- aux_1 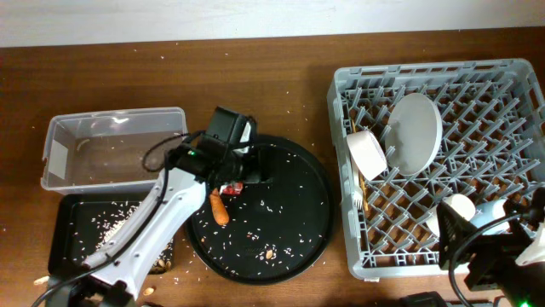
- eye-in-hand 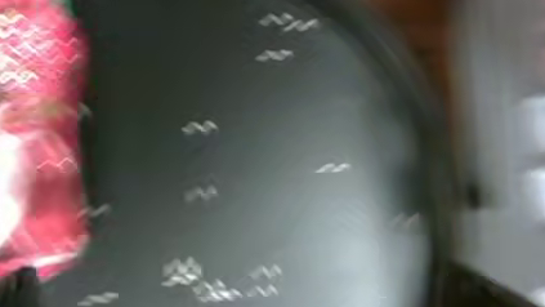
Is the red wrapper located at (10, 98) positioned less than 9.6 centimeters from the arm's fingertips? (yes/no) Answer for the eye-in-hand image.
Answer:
No
